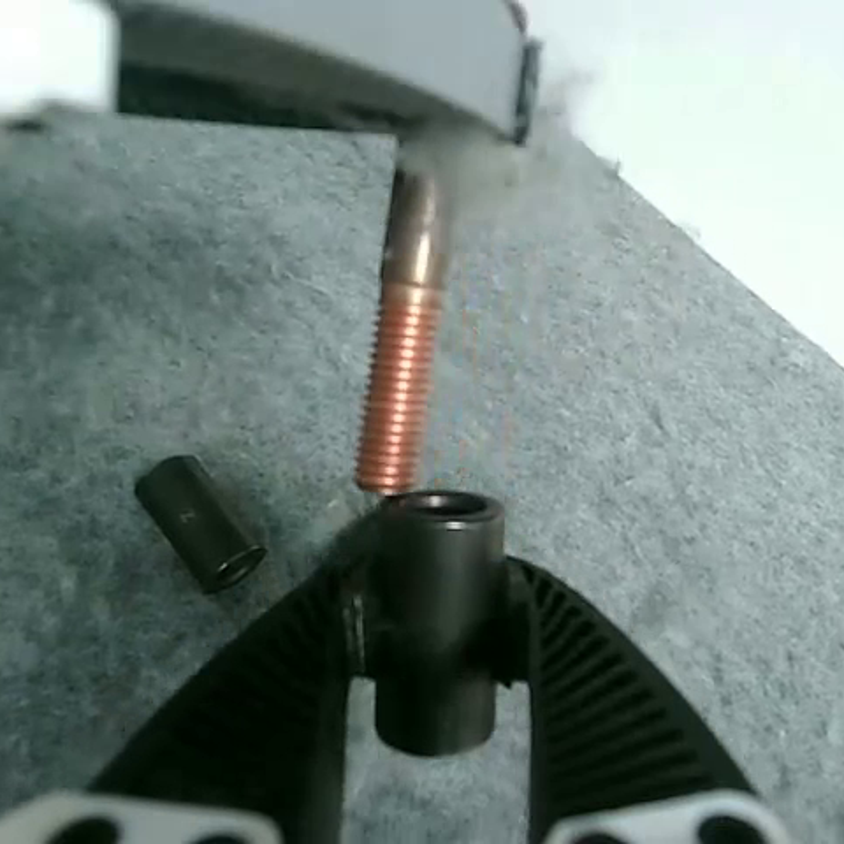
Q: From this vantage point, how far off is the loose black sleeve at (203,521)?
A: 20.1 cm
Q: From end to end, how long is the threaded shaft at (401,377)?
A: 4.6 cm
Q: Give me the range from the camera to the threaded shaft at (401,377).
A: 11.7 cm
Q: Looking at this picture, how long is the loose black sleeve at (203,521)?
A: 3.7 cm
